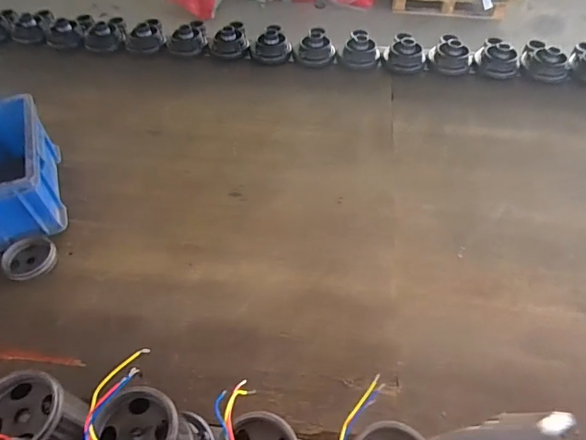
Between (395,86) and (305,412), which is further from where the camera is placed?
(395,86)

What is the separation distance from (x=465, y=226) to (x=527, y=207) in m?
0.159

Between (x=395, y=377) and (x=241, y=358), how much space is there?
0.810 ft

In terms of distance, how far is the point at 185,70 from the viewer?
4.104ft

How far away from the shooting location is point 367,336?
691mm

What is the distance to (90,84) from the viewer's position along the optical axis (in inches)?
46.22

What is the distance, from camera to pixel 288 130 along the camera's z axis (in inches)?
40.84

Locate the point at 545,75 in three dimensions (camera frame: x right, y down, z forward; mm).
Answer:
(702, -402, 1167)

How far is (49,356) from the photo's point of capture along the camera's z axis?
0.690 m

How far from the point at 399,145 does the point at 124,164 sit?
64.7cm

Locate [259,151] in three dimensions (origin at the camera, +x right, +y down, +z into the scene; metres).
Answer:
(-0.078, -0.161, 0.983)

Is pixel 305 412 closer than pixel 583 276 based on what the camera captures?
Yes

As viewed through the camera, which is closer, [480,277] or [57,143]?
[480,277]

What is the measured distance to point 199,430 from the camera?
0.573 metres

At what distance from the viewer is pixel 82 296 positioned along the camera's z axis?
0.730 metres

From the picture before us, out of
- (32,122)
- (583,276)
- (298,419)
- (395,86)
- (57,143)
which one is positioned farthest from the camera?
(395,86)

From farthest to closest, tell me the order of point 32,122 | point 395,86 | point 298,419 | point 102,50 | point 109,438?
point 102,50 → point 395,86 → point 32,122 → point 298,419 → point 109,438

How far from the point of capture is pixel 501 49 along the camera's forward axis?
1169 mm

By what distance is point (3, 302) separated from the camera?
723mm

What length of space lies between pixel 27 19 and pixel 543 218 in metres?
1.607

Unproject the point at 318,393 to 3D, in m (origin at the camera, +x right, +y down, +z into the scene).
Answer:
(0.040, 0.266, 0.643)

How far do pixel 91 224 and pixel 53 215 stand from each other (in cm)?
7.2

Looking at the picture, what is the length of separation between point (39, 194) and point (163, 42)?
706 mm
